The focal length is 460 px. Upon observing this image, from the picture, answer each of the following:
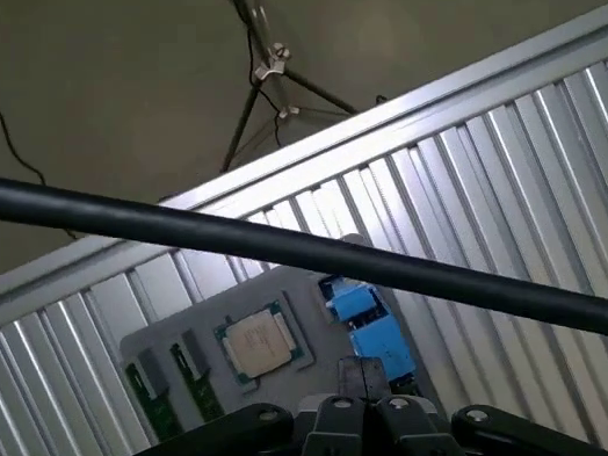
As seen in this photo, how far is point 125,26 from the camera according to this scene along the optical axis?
1.273 m

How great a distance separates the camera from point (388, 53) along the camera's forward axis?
4.095 feet

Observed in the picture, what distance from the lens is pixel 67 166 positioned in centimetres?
126.5

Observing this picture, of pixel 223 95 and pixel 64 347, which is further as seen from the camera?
pixel 223 95

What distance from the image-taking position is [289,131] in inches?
45.25

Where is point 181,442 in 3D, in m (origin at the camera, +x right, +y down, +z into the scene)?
(-0.025, 0.045, 0.093)

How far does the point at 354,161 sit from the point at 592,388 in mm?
255

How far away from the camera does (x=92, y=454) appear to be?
362 mm

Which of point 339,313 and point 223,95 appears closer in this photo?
point 339,313

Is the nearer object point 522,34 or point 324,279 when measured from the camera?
point 324,279

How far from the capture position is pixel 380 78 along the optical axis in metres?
1.245

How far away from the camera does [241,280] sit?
0.355 meters

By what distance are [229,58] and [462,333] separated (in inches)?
43.21

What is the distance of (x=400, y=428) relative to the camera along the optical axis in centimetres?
9.6

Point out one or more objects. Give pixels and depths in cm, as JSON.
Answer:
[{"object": "blue carrier", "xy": [361, 310], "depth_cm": 18.1}]

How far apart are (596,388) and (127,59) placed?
130.2 cm

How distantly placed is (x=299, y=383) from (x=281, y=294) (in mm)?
72

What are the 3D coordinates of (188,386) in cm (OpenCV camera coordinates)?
(-8.4, 11.6, 33.2)
